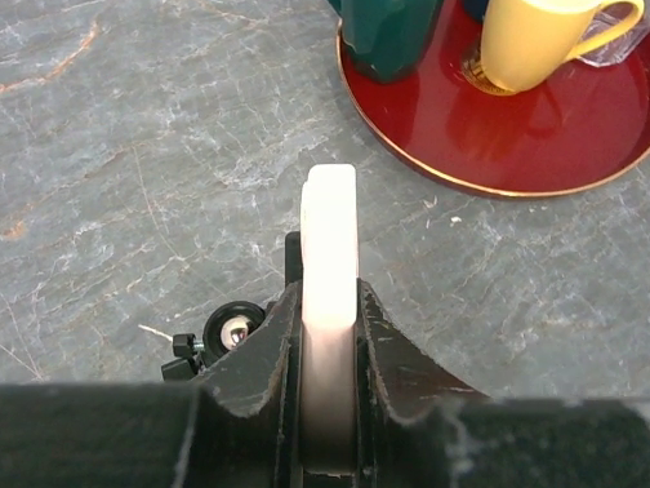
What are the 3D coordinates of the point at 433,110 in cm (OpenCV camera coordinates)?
(9.6, -11.8, 44.3)

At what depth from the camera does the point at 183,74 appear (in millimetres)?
464

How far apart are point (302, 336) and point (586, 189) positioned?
0.354 m

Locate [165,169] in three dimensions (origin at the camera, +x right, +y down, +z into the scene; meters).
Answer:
(-0.133, -0.062, 0.424)

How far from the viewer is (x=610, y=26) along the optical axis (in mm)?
411

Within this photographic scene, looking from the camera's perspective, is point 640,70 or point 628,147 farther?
point 640,70

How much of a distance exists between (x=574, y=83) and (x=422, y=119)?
0.501 ft

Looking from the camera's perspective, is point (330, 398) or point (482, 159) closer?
point (330, 398)

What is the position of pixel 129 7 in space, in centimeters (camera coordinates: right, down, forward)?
(-19.4, -23.5, 49.8)

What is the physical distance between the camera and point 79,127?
442mm

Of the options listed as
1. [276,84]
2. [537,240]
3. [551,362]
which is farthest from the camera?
[276,84]

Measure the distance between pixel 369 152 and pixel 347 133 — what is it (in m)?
0.027

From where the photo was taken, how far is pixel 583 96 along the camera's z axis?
1.480ft

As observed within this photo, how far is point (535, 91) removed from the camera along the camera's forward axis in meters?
0.453

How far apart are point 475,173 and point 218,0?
30.8 centimetres

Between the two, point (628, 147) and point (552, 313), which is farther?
point (628, 147)

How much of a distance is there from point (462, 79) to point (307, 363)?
16.35 inches

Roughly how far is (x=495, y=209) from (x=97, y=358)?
324mm

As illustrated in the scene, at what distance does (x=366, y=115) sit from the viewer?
0.438m

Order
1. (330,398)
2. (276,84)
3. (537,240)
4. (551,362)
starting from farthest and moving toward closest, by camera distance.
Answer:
(276,84) > (537,240) > (551,362) > (330,398)

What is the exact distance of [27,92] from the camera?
1.497 feet

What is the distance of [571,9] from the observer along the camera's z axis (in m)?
0.355

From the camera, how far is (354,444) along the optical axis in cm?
10.2
